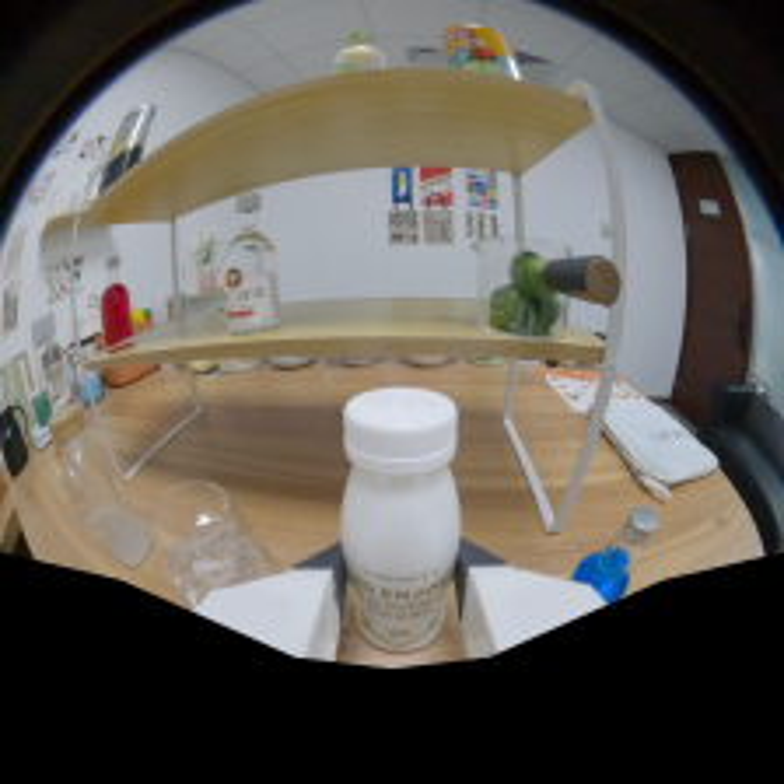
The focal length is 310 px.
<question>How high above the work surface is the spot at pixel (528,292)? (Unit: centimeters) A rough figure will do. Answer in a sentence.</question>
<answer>Relative to the work surface, the height of the spot at pixel (528,292) is 19 centimetres.</answer>
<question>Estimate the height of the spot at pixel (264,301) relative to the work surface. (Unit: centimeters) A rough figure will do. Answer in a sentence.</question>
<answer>Measured up from the work surface, the spot at pixel (264,301) is at 18 centimetres.</answer>
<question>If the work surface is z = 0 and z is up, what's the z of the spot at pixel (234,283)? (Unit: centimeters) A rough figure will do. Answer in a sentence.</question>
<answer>The spot at pixel (234,283) is 20 centimetres above the work surface.</answer>
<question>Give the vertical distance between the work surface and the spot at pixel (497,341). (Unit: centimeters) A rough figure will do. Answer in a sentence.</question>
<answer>Measured up from the work surface, the spot at pixel (497,341) is at 16 centimetres.</answer>
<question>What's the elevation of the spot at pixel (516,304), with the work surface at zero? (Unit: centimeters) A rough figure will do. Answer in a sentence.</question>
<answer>Measured up from the work surface, the spot at pixel (516,304) is at 18 centimetres.</answer>
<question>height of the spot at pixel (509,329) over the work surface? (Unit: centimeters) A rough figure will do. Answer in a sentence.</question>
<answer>The spot at pixel (509,329) is 16 centimetres above the work surface.</answer>
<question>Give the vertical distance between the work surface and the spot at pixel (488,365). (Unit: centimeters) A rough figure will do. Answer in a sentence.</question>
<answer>The spot at pixel (488,365) is 0 centimetres above the work surface.</answer>
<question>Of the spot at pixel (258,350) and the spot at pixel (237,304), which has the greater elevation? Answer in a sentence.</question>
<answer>Of the spot at pixel (258,350) and the spot at pixel (237,304), the spot at pixel (237,304) is higher.</answer>
